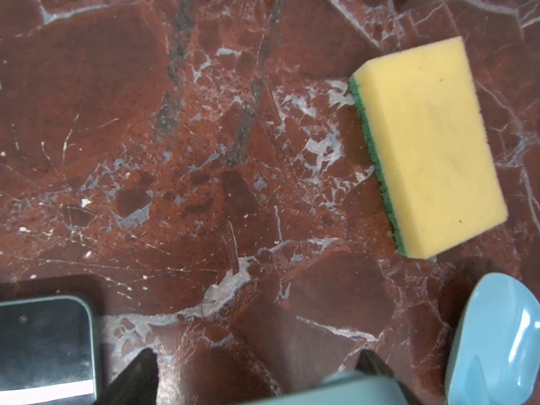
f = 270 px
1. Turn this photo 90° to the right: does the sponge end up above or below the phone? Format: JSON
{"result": "below"}
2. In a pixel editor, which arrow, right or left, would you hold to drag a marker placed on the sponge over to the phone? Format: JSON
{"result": "left"}
